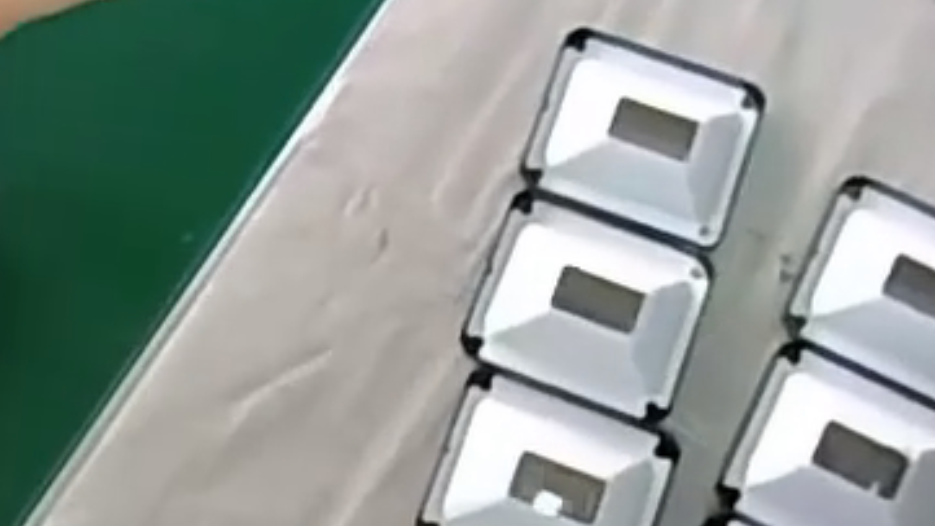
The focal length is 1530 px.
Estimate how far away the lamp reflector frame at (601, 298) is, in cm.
55.5
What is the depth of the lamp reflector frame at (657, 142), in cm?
57.4
